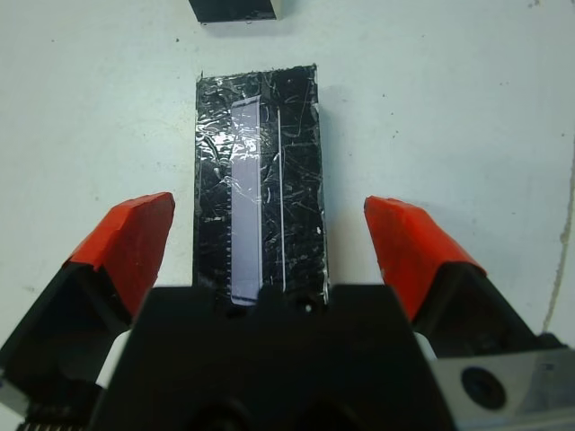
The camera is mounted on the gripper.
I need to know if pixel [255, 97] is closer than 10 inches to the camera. Yes.
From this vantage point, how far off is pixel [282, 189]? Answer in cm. 10.9 centimeters.
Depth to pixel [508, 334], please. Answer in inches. 2.3 inches.
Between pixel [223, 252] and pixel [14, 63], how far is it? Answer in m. 0.197 meters.
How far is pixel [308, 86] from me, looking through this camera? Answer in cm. 11.4 centimeters.
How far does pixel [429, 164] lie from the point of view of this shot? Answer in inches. 5.1 inches.
